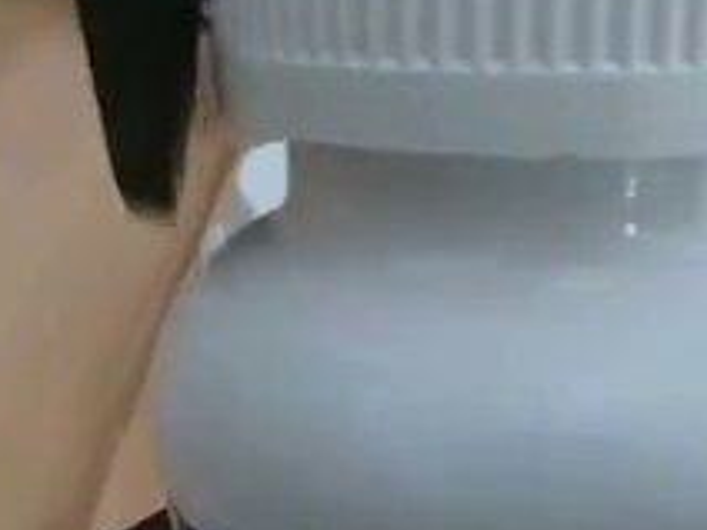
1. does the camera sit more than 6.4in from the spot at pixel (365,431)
nope
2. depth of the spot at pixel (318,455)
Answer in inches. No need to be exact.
about 3in
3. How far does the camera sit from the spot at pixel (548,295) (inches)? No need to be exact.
about 3in
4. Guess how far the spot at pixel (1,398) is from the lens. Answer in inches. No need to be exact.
about 14in
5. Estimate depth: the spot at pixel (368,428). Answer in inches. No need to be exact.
about 3in
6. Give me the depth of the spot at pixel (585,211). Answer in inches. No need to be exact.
about 3in
